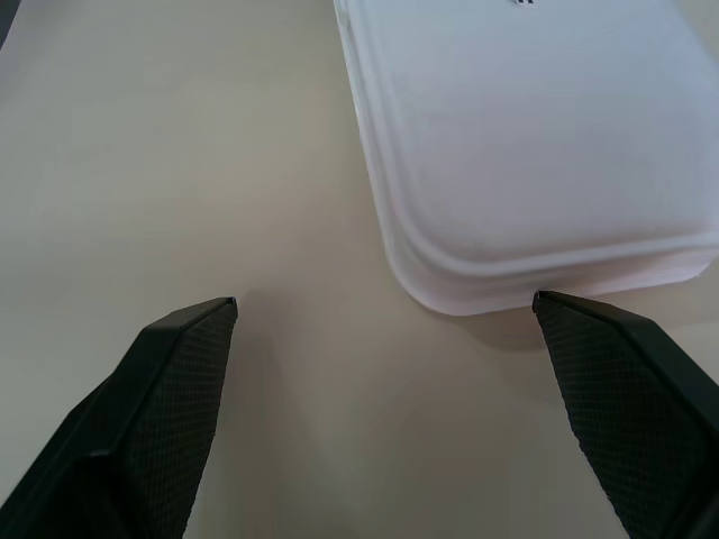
Prompt: Compute the depth of the white box near [538, 167] in camera coordinates.
(A) 3.6 inches
(B) 12.8 inches
(C) 6.7 inches
(D) 24.3 inches
Response: A

Prompt: How far from the spot at [576, 367] is the white box near [538, 167]?
(A) 1.6 inches
(B) 0.7 inches
Response: A

Prompt: Which one is more in the foreground, the spot at [615, 367] or the spot at [320, 412]?
(A) the spot at [320, 412]
(B) the spot at [615, 367]
Response: B

Prompt: Say the depth of the spot at [554, 317].
(A) 1.8 inches
(B) 0.5 inches
(C) 1.0 inches
(D) 3.4 inches
Response: D

